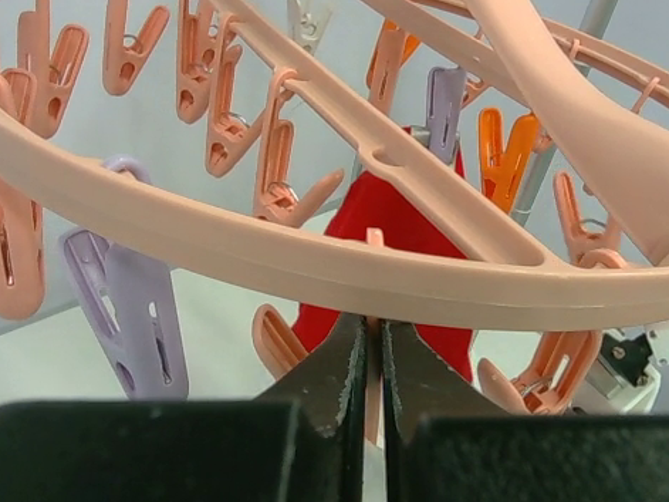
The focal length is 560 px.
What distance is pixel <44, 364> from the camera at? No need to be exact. 63 cm or so.
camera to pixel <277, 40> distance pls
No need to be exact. The depth is 20 cm.
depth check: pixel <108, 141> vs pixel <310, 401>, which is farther Probably pixel <108, 141>.
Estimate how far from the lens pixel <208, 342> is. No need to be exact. The depth is 69 cm.
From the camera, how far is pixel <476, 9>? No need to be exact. Depth: 18 cm.
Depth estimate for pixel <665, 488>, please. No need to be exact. The depth is 3 cm.
